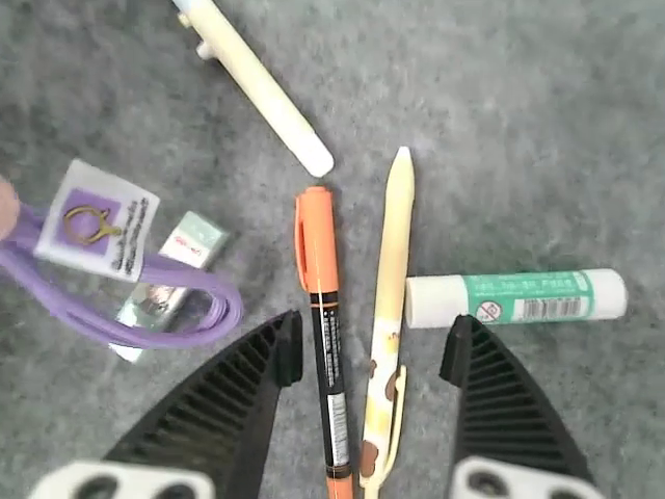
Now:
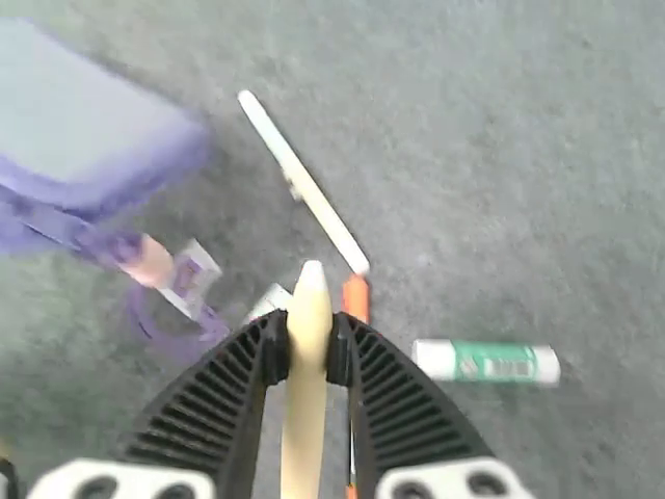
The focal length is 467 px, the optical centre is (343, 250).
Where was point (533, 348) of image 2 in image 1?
[589, 275]
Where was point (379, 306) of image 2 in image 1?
[353, 224]
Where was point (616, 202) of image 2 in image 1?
out of view
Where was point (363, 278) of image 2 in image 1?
[326, 183]
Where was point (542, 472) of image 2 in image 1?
[591, 433]
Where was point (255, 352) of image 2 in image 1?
on the gripper
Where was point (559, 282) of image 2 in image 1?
[633, 163]
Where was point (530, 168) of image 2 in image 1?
out of view
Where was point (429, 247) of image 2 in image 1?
[430, 125]
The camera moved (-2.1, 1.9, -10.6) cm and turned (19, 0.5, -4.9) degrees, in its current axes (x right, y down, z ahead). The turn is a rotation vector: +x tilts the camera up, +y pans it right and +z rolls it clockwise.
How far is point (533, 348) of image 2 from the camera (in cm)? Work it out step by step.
In image 1: (589, 275)
Lens distortion: small
With the camera's turn undone = (589, 275) rotated by (-19, -0.5, 4.9) degrees = (594, 462)
Disparity in y = 462 - 348 = 114 px
Pixels from centre = 462 - 250 = 212 px
Depth = (focal length × move down - pixels from centre × move ahead) / disparity = (467 × 1.9 - 212 × (-10.6)) / 114 = (887.3 - (-2247.2)) / 114 = 3134.5 / 114 = 27.5 cm
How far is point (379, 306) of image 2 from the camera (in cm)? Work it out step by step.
In image 1: (353, 224)
Lens distortion: small
With the camera's turn undone = (353, 224) rotated by (-19, -0.5, 4.9) degrees = (345, 383)
Disparity in y = 383 - 306 = 77 px
Pixels from centre = 383 - 250 = 133 px
Depth = (focal length × move down - pixels from centre × move ahead) / disparity = (467 × 1.9 - 133 × (-10.6)) / 77 = (887.3 - (-1409.8)) / 77 = 2297.1 / 77 = 29.8 cm
